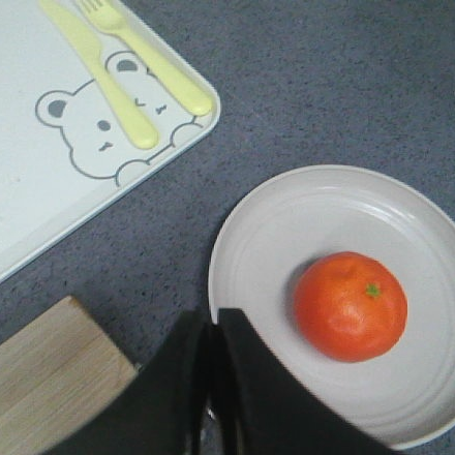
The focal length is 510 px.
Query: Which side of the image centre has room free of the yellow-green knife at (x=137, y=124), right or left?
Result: right
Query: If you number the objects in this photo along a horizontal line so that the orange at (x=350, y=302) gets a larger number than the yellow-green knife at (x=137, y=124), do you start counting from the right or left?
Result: left
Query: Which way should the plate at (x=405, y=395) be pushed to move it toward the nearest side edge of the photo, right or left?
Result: right
